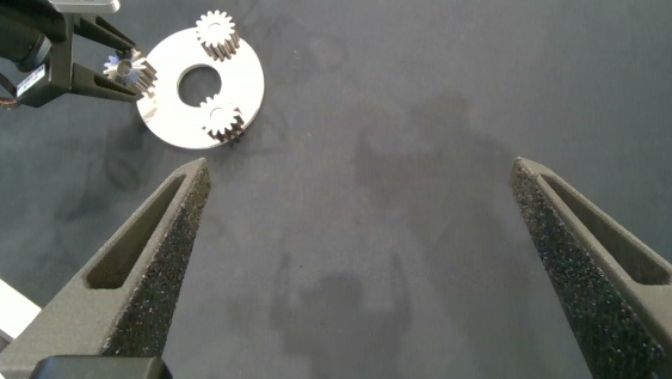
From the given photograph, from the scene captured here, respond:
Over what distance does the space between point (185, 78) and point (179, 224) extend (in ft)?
1.200

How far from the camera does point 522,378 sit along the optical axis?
35.9 centimetres

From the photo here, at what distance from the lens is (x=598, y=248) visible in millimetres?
86

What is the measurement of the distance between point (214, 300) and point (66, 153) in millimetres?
228

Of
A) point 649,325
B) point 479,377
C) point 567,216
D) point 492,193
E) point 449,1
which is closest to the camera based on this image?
point 649,325

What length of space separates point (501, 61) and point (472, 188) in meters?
0.144

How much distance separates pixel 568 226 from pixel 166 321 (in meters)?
0.099

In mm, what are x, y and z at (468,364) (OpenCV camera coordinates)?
(122, 162, 362)

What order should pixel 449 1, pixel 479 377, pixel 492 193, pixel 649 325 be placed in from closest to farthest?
pixel 649 325 → pixel 479 377 → pixel 492 193 → pixel 449 1

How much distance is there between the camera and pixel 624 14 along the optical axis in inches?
16.79

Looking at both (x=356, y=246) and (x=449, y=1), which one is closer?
(x=356, y=246)

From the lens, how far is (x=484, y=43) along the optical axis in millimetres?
421

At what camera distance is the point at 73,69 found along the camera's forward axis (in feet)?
0.967

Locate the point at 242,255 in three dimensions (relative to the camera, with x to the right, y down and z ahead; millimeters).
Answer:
(-93, 65, 383)

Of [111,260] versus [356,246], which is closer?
[111,260]

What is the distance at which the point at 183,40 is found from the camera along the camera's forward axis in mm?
416

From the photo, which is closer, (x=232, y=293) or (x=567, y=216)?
(x=567, y=216)

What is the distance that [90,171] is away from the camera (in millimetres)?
401

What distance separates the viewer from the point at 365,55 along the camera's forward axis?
16.54 inches

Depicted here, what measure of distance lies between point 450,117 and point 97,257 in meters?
0.376

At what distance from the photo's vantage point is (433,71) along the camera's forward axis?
41.6 cm

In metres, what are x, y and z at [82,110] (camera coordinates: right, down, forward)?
(-0.278, -0.086, 0.413)
